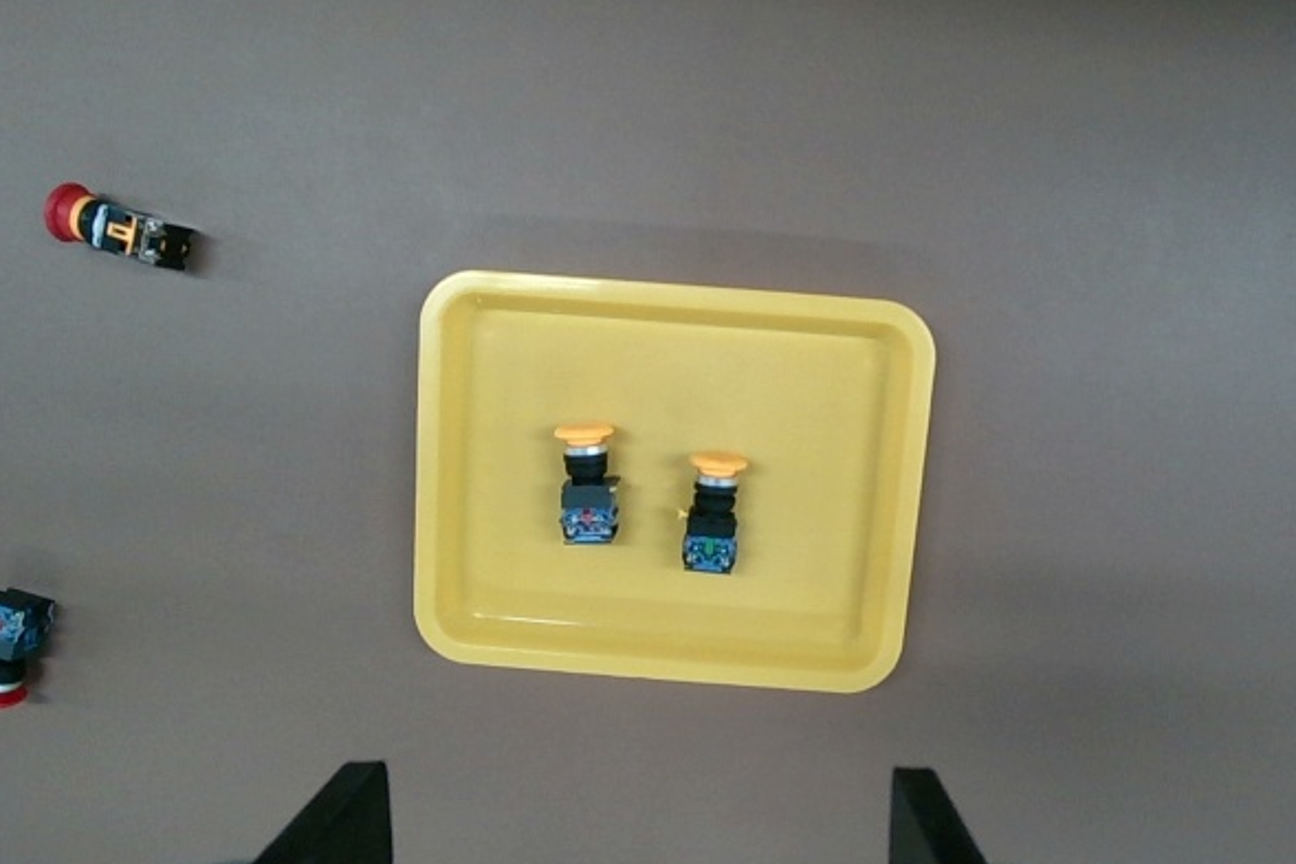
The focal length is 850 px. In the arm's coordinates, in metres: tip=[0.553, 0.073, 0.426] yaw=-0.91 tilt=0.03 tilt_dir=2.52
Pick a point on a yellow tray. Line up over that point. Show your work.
Yellow tray: pixel (813, 385)
Spot straight below the gripper: (704, 491)
Offset right in the picture ≈ 0.074 m
Offset up in the picture ≈ 0.069 m
Picture right, in the arm's axes = (cos(yaw), sin(yaw)) = (cos(-0.91), sin(-0.91)) = (0.614, -0.790)
Picture up, in the arm's axes = (-sin(yaw), cos(yaw)) = (0.790, 0.614)
Move = offset right × picture right + offset up × picture up = 0.074 × (0.614, -0.790) + 0.069 × (0.790, 0.614) = (0.100, -0.016) m
Goal = tip + move = (0.553, 0.073) + (0.100, -0.016) = (0.653, 0.057) m
Distance to move = √(0.100² + (-0.016)²) = 0.101 m
Lined up before the move (within 0.02 m)? 0.101 ≥ 0.02, so no
